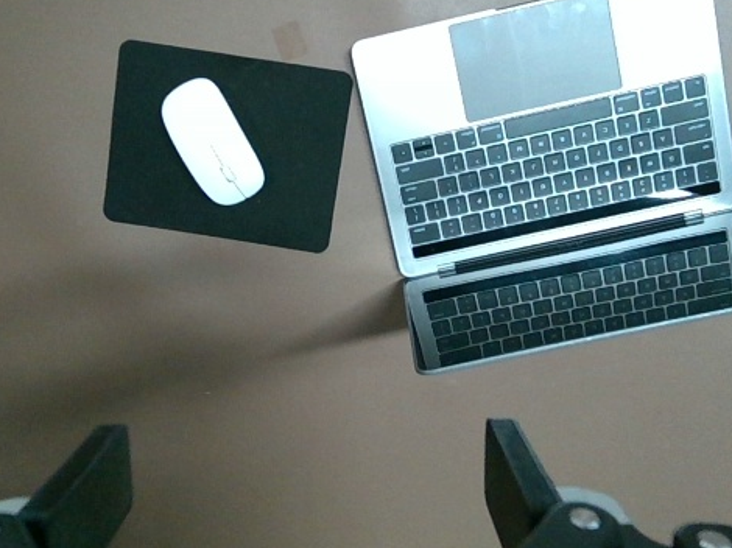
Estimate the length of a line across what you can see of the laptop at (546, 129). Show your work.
Physical span ~ 30.0 cm
Opposite edges: (376, 169), (722, 89)
Span in pixels = sqrt((722 - 376)**2 + (169 - 89)**2) = 355 px
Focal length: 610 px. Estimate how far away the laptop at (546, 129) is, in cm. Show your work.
Depth = focal length * physical span / span in pixels = 610 * 30.0 / 355 = 51.5 cm
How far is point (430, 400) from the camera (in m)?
0.561
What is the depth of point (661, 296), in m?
0.377
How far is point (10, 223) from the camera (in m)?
0.550
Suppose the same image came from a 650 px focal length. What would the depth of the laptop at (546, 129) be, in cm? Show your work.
Depth = focal length * physical span / span in pixels = 650 * 30.0 / 355 = 54.9 cm
